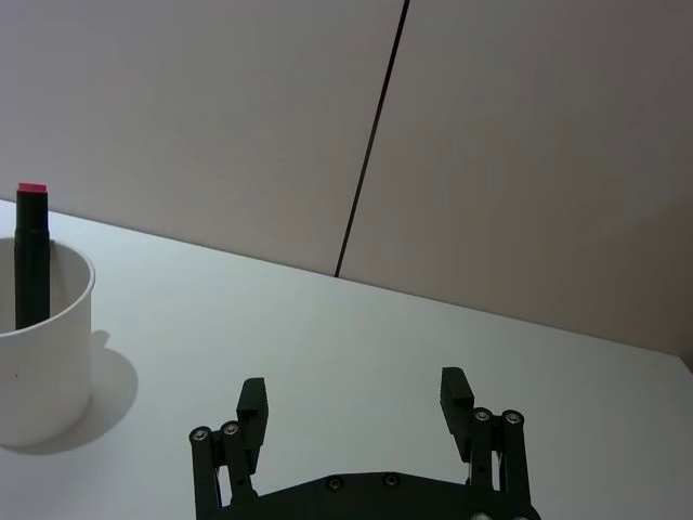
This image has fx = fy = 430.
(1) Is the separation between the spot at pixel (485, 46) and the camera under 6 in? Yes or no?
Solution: No.
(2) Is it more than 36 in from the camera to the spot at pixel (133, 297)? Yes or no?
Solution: No.
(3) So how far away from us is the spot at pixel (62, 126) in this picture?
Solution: The camera's distance to the spot at pixel (62, 126) comes out to 16.0 in.
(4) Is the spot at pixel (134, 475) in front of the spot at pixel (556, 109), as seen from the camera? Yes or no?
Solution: Yes.
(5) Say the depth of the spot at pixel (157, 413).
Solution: The spot at pixel (157, 413) has a depth from the camera of 11.8 in.
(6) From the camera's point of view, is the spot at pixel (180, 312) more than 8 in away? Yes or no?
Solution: Yes.
